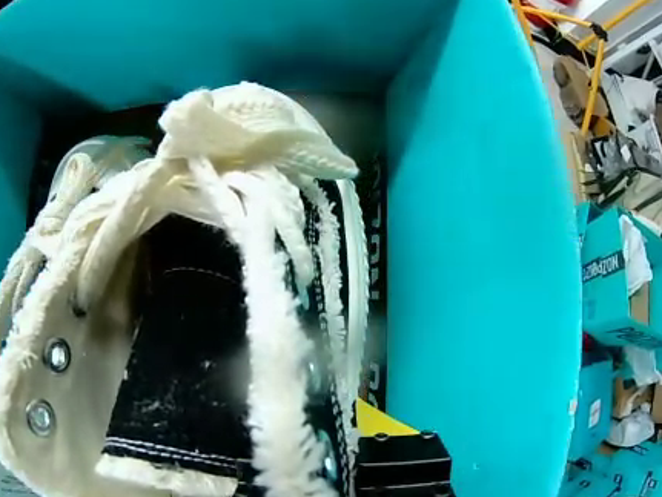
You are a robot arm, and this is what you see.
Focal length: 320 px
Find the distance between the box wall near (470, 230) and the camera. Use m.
roughly 0.118m

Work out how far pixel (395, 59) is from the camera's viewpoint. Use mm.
roughly 184mm

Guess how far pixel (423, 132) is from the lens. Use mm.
roughly 158mm

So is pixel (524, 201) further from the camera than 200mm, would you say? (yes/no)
no

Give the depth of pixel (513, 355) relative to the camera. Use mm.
roughly 88mm

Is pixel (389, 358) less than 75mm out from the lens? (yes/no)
no

